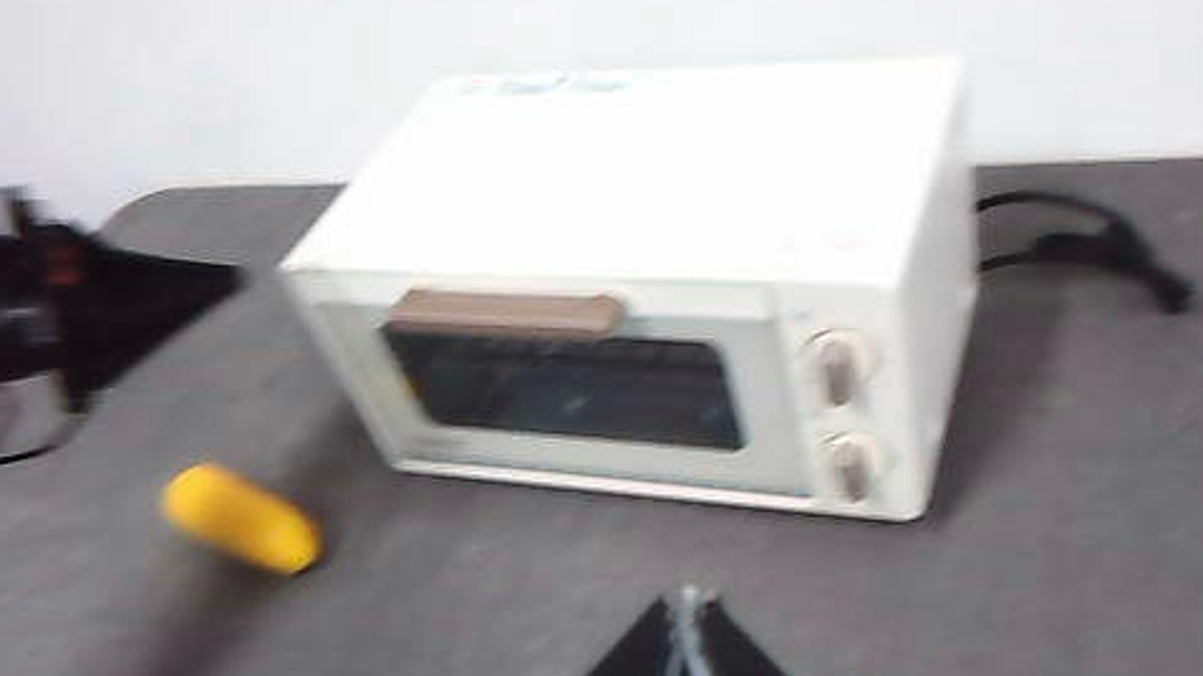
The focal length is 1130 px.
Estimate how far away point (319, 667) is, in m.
0.70
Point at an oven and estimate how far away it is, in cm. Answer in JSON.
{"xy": [674, 182], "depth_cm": 62.9}
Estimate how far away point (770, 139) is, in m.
0.64
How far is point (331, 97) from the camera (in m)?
1.06
